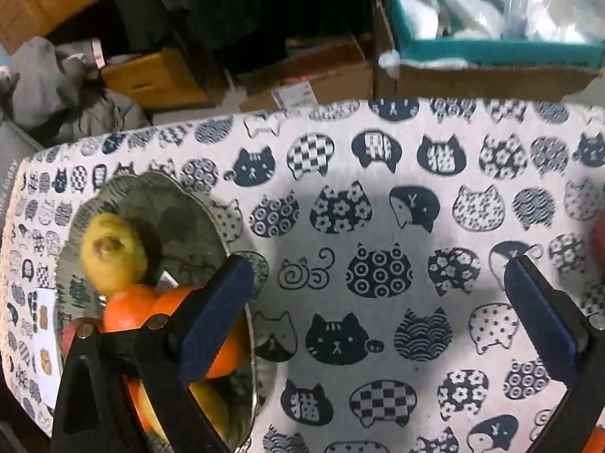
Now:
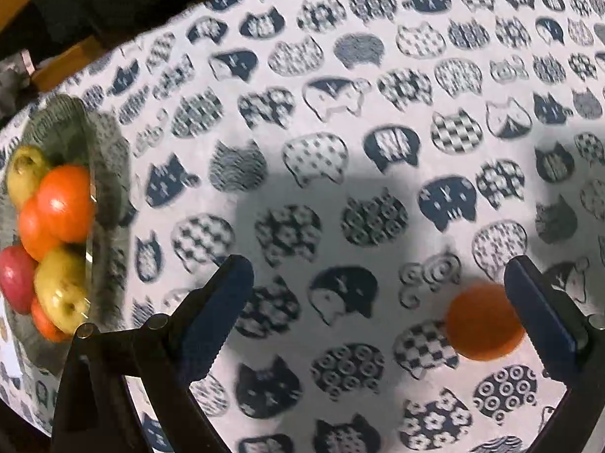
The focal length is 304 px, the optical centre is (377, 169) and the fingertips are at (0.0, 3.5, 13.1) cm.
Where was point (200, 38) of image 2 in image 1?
[371, 159]
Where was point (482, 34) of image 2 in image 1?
out of view
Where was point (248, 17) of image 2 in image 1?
[426, 142]
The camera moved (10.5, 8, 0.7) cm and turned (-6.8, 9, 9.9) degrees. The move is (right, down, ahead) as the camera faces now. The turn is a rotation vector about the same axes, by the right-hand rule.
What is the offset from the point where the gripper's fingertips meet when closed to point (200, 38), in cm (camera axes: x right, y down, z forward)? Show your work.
In image 1: (371, 159)
Lens distortion: too large to triangulate
Estimated depth ≈ 20.1 cm
Right of the camera ≈ -14.4 cm
Down from the camera ≈ -10.7 cm
From the fingertips = (right, down, depth) - fingertips = (-14.4, -10.7, 20.1) - (0.0, 3.5, 13.1) = (-14.4, -14.2, 7.0) cm
Would the fingertips close on that exact spot? no
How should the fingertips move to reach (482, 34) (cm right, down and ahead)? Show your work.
In image 1: out of view, so can't triangulate
Estimated depth ≈ 24.6 cm
Right of the camera ≈ 9.6 cm
Down from the camera ≈ -12.3 cm
From the fingertips = (right, down, depth) - fingertips = (9.6, -12.3, 24.6) - (0.0, 3.5, 13.1) = (9.6, -15.8, 11.5) cm
Would the fingertips close on that exact spot? no
